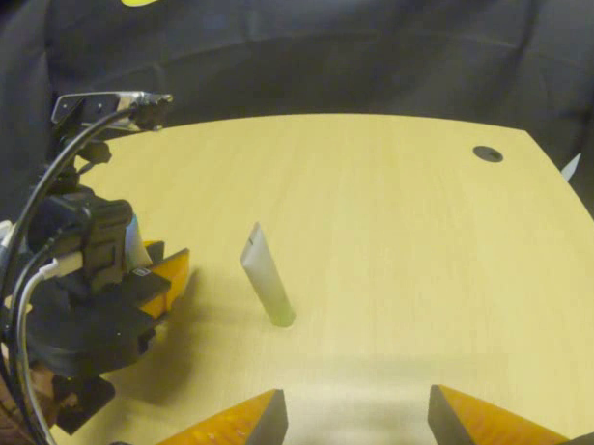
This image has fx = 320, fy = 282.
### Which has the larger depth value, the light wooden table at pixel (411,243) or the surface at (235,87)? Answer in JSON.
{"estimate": "surface at (235,87)"}

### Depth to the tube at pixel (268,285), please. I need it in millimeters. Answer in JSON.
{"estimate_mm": 214}

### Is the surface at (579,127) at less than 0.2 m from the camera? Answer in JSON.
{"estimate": false}

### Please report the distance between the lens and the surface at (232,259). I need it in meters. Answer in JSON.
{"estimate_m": 0.328}

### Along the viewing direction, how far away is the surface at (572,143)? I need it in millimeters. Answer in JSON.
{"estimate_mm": 563}

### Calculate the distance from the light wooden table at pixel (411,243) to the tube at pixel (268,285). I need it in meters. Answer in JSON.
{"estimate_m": 0.170}

